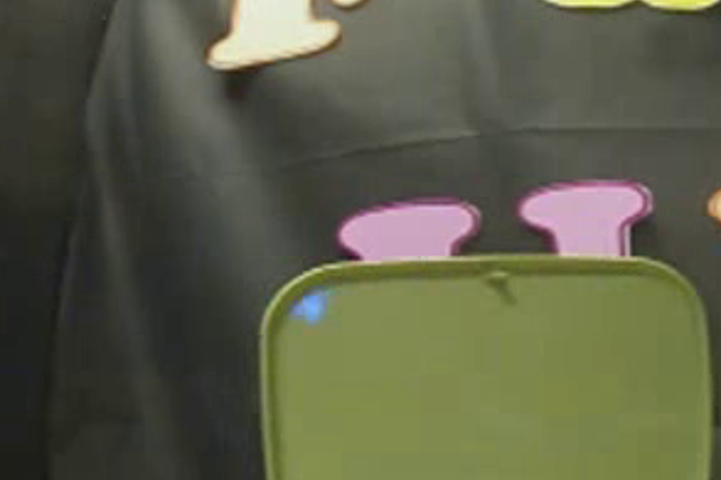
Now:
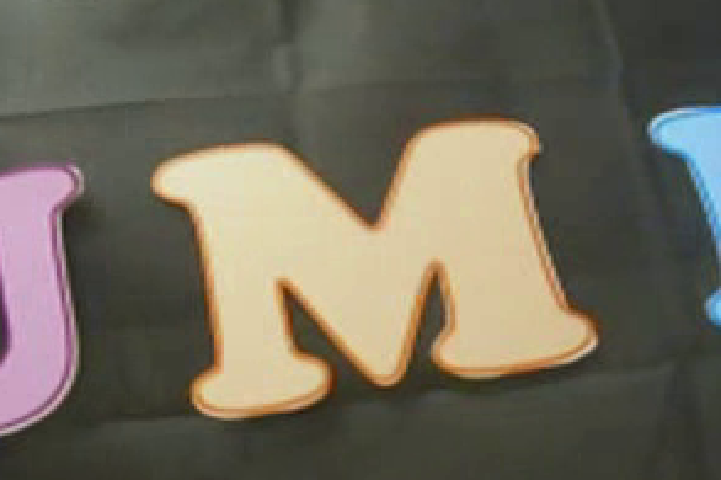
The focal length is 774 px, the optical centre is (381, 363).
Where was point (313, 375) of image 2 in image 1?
out of view
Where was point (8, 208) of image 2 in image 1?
[573, 218]
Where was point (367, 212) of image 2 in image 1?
out of view
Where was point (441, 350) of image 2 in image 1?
out of view
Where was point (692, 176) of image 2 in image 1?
out of view
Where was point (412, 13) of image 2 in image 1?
out of view
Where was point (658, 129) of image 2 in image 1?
out of view
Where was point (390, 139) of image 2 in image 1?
out of view
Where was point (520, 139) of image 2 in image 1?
out of view
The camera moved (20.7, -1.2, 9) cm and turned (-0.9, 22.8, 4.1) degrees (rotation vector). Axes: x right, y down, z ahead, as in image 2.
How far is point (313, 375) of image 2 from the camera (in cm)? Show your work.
Match in image 1: out of view, so can't triangulate
Depth by eye ≈ 62.9 cm
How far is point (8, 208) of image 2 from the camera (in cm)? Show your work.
Match in image 1: (573, 218)
Lens distortion: too large to triangulate
Depth by eye ≈ 61.5 cm
